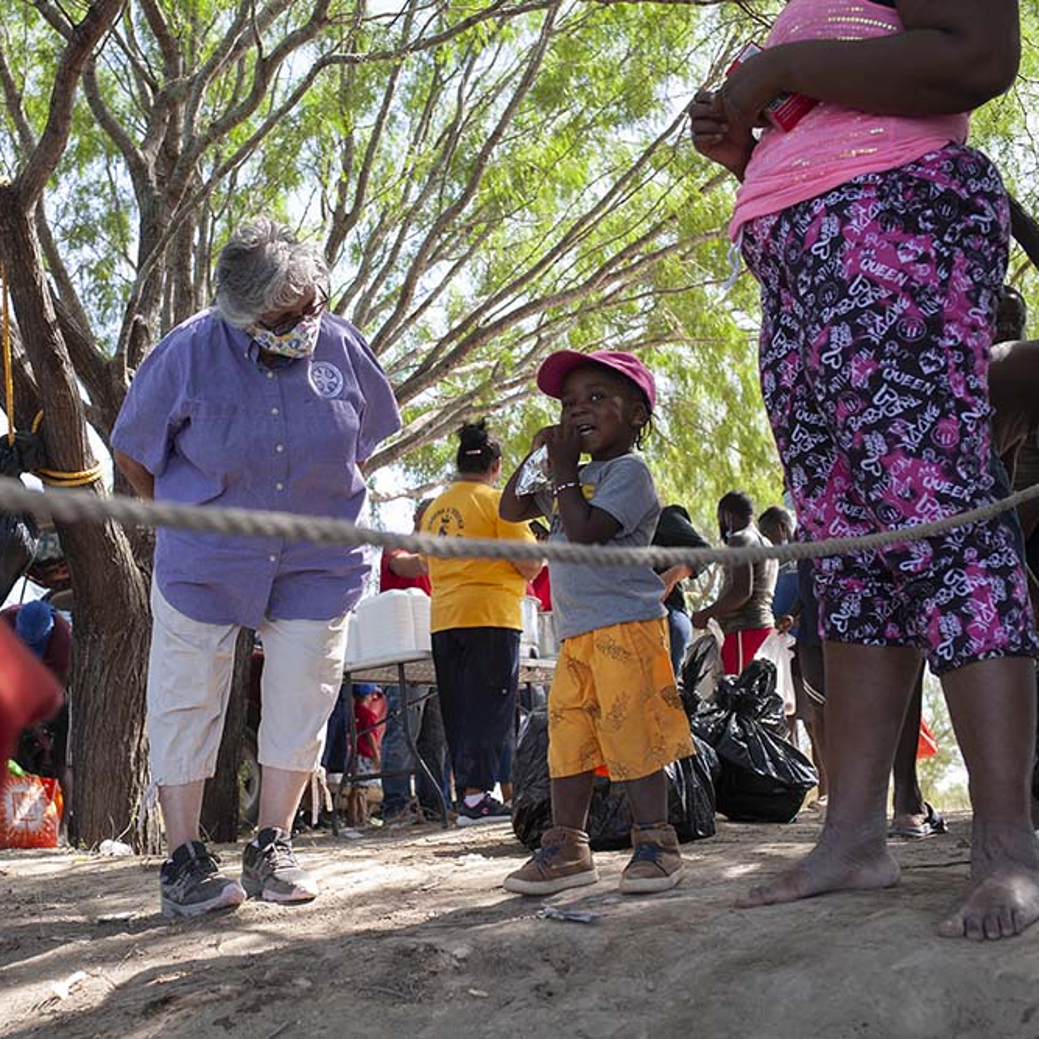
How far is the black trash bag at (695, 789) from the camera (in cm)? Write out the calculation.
Opposite edges: (692, 734), (694, 842)
Physical span ≈ 35.2 cm
Span in pixels = sqrt((694 - 692)^2 + (842 - 734)^2) = 108 px
Focal length ≈ 1420 px
Depth = focal length * physical span / span in pixels = 1420 * 35.2 / 108 = 462.8 cm
